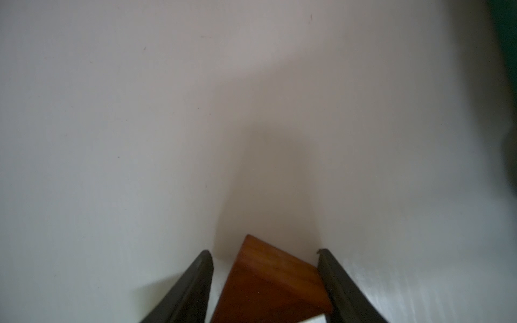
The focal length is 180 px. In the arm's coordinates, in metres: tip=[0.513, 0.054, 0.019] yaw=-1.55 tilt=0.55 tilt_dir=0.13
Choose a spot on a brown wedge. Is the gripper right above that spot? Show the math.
Brown wedge: pixel (268, 280)
Going straight down, the gripper lands at: (263, 261)
Gap right in the image ≈ 0.003 m
Gap up in the image ≈ 0.002 m
Image right, in the arm's axes = (cos(yaw), sin(yaw)) = (cos(-1.55), sin(-1.55)) = (0.021, -1.000)
Image up, in the arm's axes = (-sin(yaw), cos(yaw)) = (1.000, 0.021)
Move = gap right × image right + gap up × image up = 0.003 × (0.021, -1.000) + 0.002 × (1.000, 0.021) = (0.002, -0.003) m
Goal = tip + move = (0.513, 0.054) + (0.002, -0.003) = (0.515, 0.051) m
Distance to move = √(0.002² + (-0.003)²) = 0.004 m
Lined up (within 0.02 m)? 0.004 < 0.02, so yes
